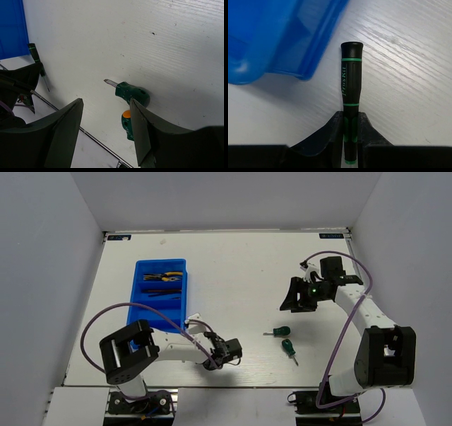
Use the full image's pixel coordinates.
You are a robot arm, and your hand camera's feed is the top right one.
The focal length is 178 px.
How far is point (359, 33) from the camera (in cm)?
14.8
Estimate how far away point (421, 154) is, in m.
0.033
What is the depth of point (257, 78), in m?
0.070
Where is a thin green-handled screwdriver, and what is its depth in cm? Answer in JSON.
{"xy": [351, 85], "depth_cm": 13.7}
